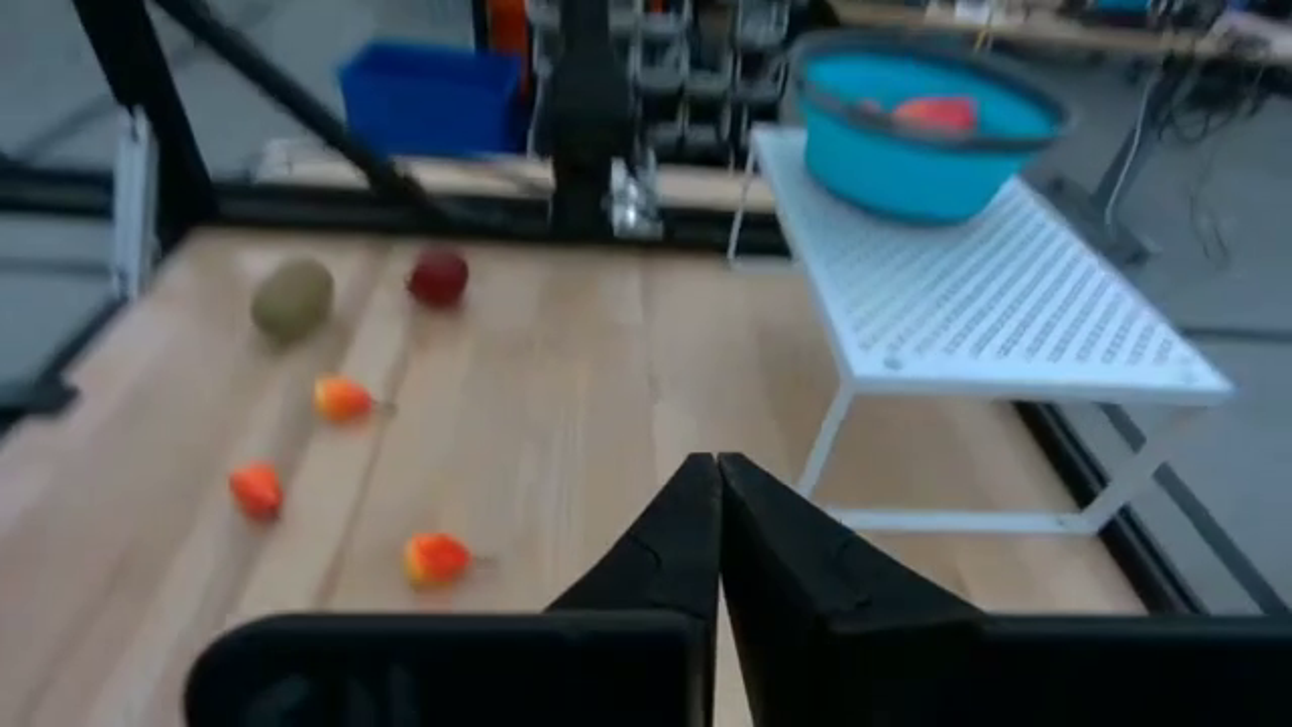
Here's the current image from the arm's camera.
Turn this picture through a half turn: is the white rack at (976, 309) then on the left or right of it?

left

Assuming x increases rightward, does the white rack at (976, 309) have a smaller x-coordinate than the image's centre pixel?

no

